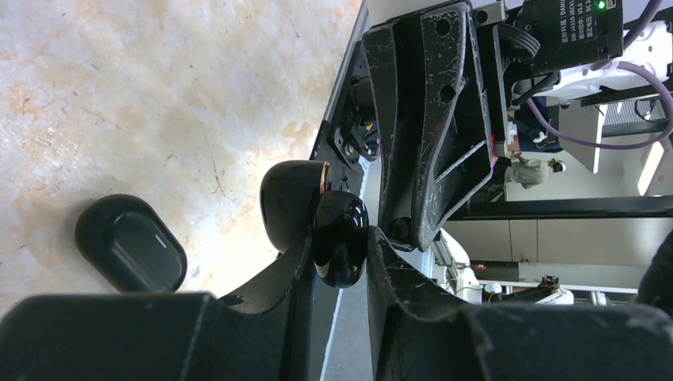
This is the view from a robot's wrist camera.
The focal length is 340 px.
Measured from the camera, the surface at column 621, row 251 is 386.4 cm away.
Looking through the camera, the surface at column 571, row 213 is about 394.4 cm away.
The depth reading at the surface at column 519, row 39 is 22.2 cm.
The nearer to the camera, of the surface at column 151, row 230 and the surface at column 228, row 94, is the surface at column 151, row 230.
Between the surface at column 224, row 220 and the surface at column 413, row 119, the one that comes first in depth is the surface at column 413, row 119.
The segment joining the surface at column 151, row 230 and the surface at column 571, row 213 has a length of 467.1 cm.
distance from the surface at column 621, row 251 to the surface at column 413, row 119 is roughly 488.3 cm
